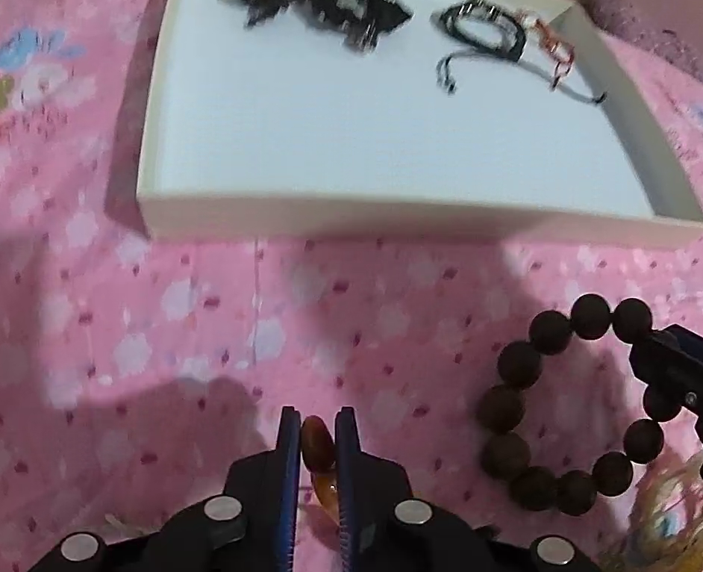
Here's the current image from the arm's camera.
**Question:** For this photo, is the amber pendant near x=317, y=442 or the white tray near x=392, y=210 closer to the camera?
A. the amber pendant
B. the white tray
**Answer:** A

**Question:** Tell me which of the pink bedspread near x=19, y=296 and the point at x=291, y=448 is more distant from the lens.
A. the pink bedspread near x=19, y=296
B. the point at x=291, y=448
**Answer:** A

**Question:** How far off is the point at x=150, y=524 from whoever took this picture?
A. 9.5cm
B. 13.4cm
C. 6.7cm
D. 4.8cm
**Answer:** B

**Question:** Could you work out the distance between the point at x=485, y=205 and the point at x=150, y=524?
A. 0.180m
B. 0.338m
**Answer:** A

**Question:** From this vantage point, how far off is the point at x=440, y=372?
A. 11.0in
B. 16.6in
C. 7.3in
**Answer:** C

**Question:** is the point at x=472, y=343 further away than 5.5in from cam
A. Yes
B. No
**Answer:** A

